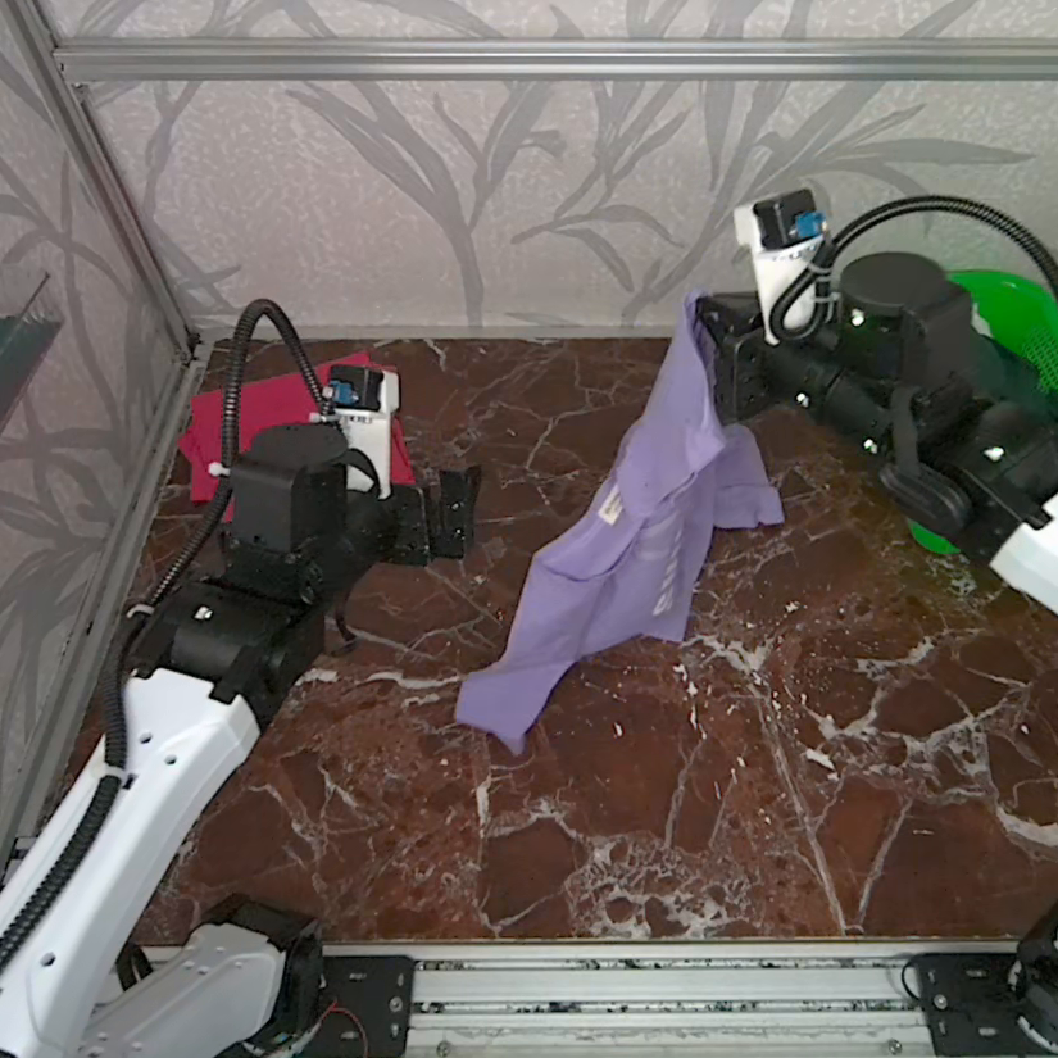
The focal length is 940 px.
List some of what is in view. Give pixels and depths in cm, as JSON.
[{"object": "aluminium horizontal frame bar", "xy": [69, 58], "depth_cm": 96.1}]
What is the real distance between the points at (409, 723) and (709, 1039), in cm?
37.0
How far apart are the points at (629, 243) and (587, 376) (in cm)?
17.6
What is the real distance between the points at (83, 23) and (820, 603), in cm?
96.3
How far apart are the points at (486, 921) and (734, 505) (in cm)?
48.1
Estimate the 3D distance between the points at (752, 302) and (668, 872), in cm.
51.8
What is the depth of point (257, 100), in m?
1.026
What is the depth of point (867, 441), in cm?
56.3
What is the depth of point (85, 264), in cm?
106.5
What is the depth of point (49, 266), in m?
1.008
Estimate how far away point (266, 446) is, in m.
0.565
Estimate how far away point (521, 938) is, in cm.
79.1
